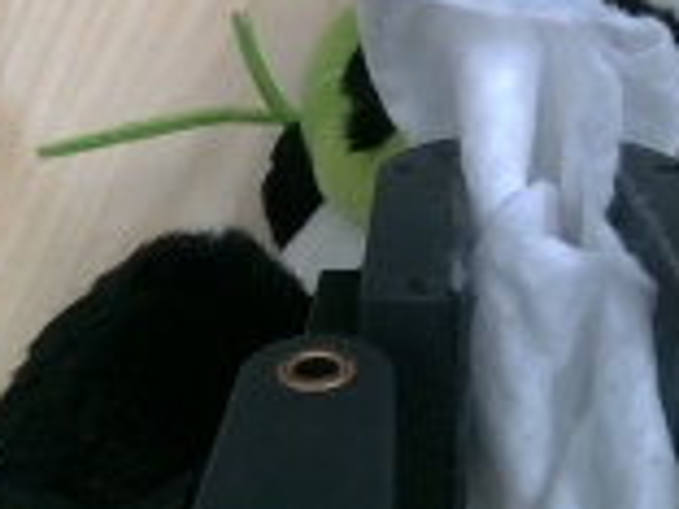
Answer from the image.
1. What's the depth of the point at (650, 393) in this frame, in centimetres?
Approximately 7.6 centimetres.
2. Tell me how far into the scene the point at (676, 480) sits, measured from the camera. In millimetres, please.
About 75 millimetres.
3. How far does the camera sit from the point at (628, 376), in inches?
It's roughly 3.0 inches from the lens.
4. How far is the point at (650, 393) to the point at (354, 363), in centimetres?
Roughly 2.5 centimetres.
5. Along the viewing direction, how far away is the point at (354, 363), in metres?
About 0.072 metres.
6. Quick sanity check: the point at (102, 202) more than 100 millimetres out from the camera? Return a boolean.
True
